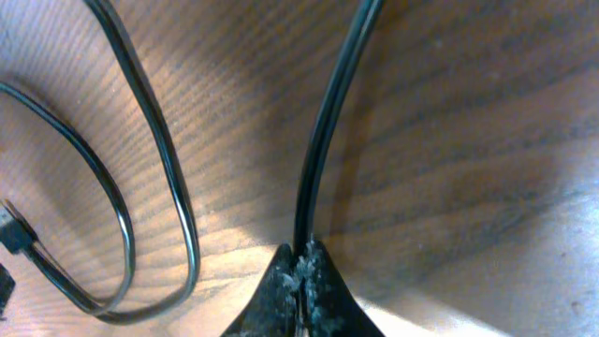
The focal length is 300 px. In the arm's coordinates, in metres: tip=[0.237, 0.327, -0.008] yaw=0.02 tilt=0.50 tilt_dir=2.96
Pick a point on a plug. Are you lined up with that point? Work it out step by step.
Plug: at (17, 234)
Where the gripper would land: (305, 266)
Offset right in the picture ≈ -0.217 m
Offset up in the picture ≈ -0.047 m, after correcting for the viewing angle (in raw pixels, the point is above the landing spot)
Picture right, in the arm's axes = (cos(yaw), sin(yaw)) = (cos(0.02), sin(0.02)) = (1.000, 0.020)
Picture up, in the arm's axes = (-sin(yaw), cos(yaw)) = (-0.020, 1.000)
Move = offset right × picture right + offset up × picture up = -0.217 × (1.000, 0.020) + (-0.047) × (-0.020, 1.000) = (-0.216, -0.051) m
New position = tip + move = (0.237, 0.327) + (-0.216, -0.051) = (0.021, 0.276) m
Length of the move = √((-0.216)² + (-0.051)²) = 0.222 m
Lined up (within 0.02 m)? 0.222 ≥ 0.02, so no
